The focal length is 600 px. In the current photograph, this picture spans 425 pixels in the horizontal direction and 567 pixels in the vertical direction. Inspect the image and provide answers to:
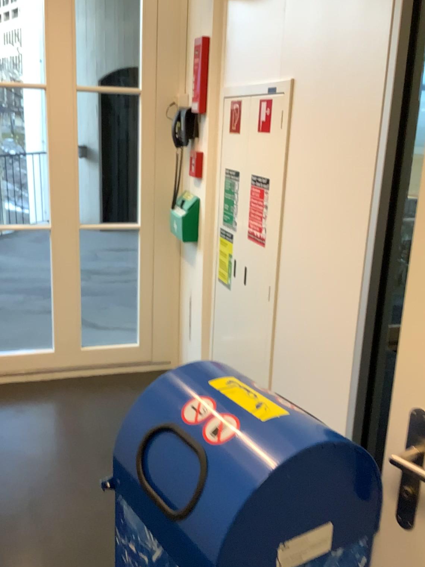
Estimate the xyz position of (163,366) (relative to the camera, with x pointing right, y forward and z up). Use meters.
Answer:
(-0.31, 3.81, -0.53)

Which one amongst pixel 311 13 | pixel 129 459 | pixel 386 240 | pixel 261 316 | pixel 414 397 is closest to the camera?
pixel 414 397

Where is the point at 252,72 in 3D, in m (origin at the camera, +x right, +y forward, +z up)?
(0.17, 2.57, 0.90)

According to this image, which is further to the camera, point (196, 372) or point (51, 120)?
point (51, 120)

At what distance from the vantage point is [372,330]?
1.85 m

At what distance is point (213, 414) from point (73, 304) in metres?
2.66

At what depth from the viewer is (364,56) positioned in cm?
175

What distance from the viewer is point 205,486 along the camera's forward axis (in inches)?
38.7

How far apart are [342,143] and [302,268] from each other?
51 cm

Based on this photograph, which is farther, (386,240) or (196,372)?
(386,240)

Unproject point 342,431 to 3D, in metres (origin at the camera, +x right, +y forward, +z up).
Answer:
(0.43, 2.00, -0.49)

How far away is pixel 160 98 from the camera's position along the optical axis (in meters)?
3.47

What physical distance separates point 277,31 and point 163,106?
130 centimetres

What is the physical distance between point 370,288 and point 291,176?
25.6 inches

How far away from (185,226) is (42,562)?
6.16 ft

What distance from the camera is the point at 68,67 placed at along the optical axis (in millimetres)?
3272

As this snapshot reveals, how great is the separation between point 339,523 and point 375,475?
0.15 metres

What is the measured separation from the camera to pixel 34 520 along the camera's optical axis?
237cm

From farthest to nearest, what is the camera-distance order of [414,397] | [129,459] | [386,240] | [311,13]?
1. [311,13]
2. [386,240]
3. [129,459]
4. [414,397]

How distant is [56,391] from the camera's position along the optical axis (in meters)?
3.50

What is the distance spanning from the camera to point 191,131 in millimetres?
3244

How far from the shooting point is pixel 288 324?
2.35 meters

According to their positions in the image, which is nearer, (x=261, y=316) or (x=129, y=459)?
(x=129, y=459)
